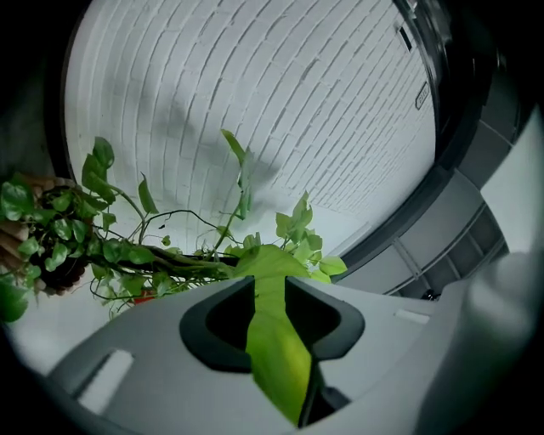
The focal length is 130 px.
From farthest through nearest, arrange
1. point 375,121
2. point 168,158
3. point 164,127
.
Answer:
point 375,121
point 168,158
point 164,127

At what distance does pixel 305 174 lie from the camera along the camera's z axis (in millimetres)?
664

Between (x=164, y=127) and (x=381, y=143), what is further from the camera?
(x=381, y=143)

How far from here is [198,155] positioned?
0.442 metres

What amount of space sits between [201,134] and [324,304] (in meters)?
0.561

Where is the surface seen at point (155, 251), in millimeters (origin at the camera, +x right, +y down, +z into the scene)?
(-363, 115, 310)

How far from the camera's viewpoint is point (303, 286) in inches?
3.44

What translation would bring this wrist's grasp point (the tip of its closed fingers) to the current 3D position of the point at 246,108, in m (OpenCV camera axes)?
(-0.099, -0.434, 0.270)

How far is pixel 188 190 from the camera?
1.727ft

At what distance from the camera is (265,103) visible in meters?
0.384

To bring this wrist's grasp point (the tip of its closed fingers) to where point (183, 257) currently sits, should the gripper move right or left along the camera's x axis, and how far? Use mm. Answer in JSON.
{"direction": "left", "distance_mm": 278}

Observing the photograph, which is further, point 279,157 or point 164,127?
point 279,157

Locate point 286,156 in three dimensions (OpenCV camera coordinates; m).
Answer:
(0.063, -0.265, 0.560)

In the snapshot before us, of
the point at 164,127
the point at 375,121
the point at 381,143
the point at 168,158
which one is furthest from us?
the point at 381,143

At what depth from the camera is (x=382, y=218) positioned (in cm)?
159.3

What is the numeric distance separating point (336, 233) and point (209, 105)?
148.1 cm

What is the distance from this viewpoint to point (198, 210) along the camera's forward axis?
2.023 ft

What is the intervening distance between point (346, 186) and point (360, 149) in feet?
0.908

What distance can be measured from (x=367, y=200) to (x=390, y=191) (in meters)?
0.401

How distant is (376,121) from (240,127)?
742 millimetres

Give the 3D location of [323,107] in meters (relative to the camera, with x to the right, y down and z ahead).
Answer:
(0.217, -0.455, 0.433)

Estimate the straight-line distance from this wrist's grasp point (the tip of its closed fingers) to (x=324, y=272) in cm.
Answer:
63.7

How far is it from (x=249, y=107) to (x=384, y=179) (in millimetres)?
1209

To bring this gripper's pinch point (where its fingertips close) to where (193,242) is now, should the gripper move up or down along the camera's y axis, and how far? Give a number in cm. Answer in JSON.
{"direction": "down", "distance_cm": 13.6}

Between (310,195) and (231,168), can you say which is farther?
(310,195)

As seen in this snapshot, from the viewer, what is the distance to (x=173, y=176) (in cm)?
45.9

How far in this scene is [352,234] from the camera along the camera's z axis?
154.2 cm
